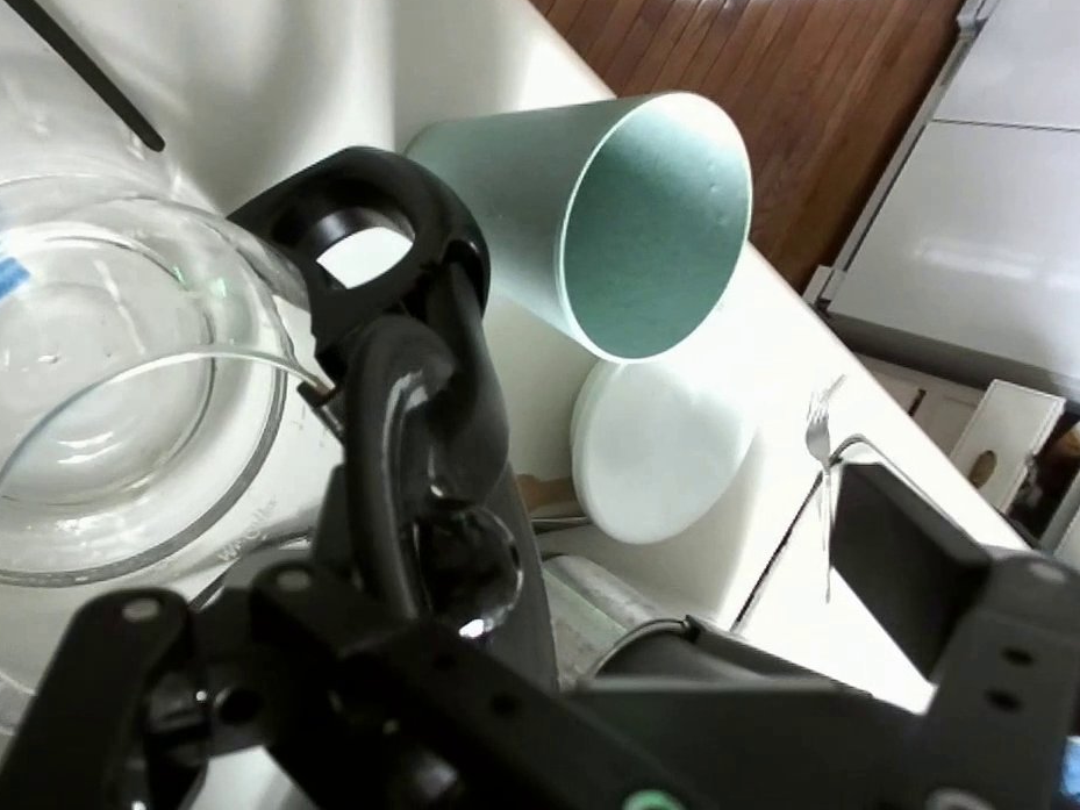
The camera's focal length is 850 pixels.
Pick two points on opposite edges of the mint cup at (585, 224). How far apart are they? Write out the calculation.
Physical size ≈ 8.4 cm
Endpoints: (570, 106), (603, 357)
Size in the image = sqrt((603 - 570)^2 + (357 - 106)^2) = 253 px
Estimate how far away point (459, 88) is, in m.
0.365
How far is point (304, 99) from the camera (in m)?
0.328
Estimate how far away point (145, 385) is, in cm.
32.6
